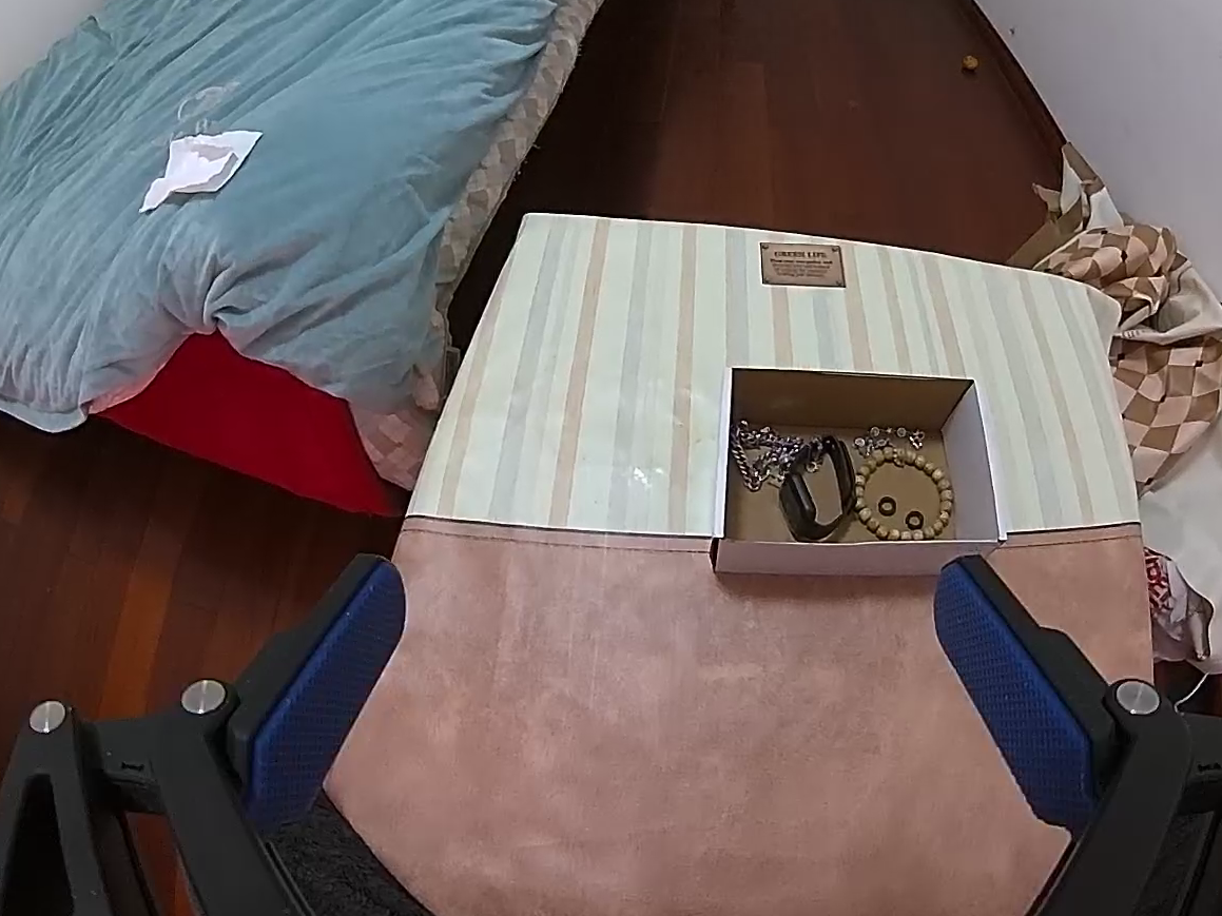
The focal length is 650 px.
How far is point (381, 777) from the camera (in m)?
0.34
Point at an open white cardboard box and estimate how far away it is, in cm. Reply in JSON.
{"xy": [977, 435], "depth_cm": 39.9}
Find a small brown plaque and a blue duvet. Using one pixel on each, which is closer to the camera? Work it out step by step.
Small brown plaque: pixel (803, 265), depth ≈ 56.8 cm
Blue duvet: pixel (260, 130), depth ≈ 46.7 cm
Depths: 46.7 < 56.8
Closer: blue duvet
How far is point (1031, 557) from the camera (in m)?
0.41
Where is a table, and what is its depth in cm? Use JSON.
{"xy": [618, 373], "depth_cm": 51.1}
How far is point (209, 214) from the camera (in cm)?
41.9
